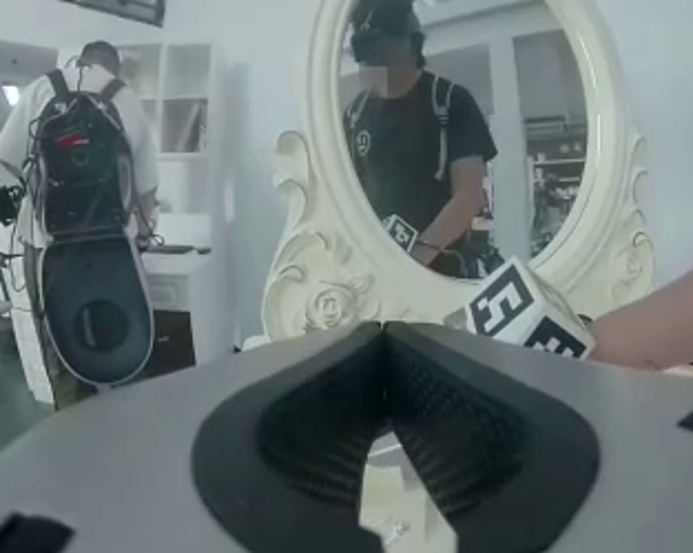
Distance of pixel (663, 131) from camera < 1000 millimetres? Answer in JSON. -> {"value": true}
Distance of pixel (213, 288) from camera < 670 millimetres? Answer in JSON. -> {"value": false}
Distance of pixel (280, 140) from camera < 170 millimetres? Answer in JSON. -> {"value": false}
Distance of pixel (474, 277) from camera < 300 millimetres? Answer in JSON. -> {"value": false}
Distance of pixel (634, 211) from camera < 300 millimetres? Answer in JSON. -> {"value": false}
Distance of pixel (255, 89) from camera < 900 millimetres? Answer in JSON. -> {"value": false}
